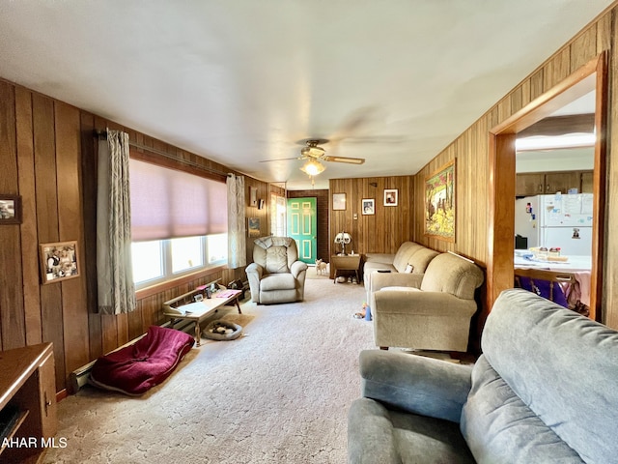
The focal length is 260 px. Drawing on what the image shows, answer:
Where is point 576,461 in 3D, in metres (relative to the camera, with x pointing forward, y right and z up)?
(0.72, 0.74, -0.63)

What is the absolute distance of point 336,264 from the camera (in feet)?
18.4

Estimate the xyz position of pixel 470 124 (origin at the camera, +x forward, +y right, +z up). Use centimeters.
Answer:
(264, 163, 109)

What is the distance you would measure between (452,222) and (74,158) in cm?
389

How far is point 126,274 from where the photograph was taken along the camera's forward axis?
7.82 ft

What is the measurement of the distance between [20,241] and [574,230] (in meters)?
6.17

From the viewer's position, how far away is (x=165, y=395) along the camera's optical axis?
6.54 ft

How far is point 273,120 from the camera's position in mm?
2428

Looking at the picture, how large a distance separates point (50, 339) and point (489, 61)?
3490mm

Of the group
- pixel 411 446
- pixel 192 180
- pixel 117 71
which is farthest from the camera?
pixel 192 180

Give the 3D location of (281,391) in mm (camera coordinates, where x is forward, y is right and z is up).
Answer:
(2027, -214, -1233)

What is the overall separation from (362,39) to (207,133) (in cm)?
198

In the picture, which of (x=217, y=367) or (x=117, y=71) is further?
(x=217, y=367)

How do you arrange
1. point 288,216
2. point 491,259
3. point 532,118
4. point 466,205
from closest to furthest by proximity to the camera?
point 532,118 < point 491,259 < point 466,205 < point 288,216

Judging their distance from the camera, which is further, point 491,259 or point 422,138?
point 422,138

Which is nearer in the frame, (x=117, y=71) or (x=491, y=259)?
(x=117, y=71)

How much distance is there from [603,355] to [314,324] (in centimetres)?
284

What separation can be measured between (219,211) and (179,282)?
133cm

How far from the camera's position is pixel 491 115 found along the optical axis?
2264 millimetres

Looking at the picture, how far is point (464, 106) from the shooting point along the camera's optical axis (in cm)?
221

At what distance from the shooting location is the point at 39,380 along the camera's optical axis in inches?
55.6

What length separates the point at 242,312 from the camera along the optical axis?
12.5 ft

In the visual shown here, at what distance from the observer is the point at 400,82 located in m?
1.80
